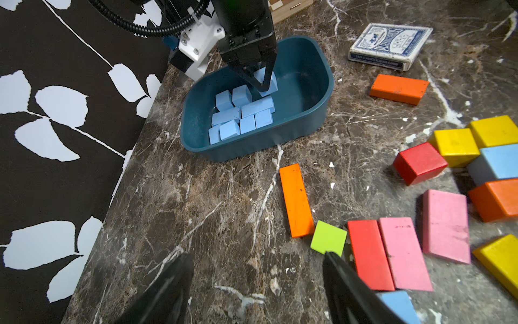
Does the TCP fall short of the lime cube after 4cm along its heading? Yes or no? -> Yes
Tell me whether the lime cube is left or right of the end effector. -> right
Is the gripper pointing at the dark teal tray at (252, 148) tightly enough, meaning within 1.3cm? Yes or no? -> No
Along the gripper's axis, how far is the dark teal tray ahead of the jaws, in centimeters? -> 19.8
